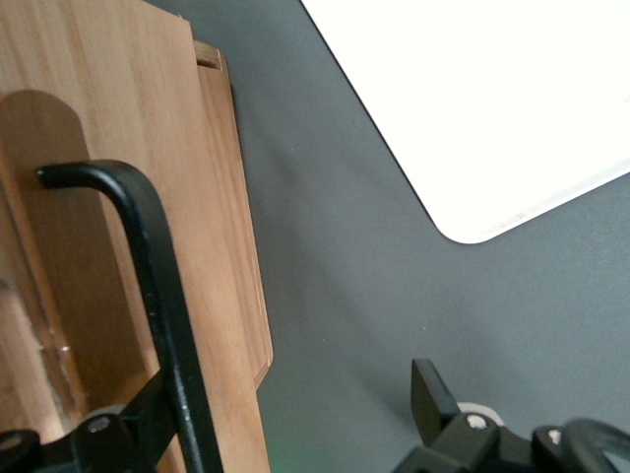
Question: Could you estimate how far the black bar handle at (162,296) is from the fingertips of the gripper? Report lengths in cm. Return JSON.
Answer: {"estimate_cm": 6.6}

